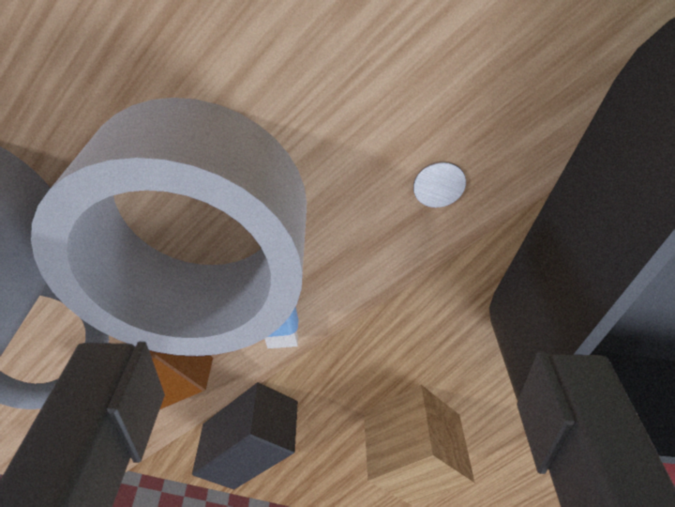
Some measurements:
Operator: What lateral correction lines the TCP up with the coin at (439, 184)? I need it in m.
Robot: 0.042 m right.
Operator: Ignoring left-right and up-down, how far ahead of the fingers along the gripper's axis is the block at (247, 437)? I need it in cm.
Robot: The block at (247, 437) is 8.5 cm ahead.
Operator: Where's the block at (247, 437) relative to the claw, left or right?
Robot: Going by the photo, left.
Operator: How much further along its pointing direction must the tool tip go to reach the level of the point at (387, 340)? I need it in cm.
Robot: Still 12.4 cm.
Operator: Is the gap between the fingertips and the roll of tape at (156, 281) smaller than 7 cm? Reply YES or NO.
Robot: NO
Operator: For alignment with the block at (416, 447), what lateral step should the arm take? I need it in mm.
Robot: From here, 45 mm right.
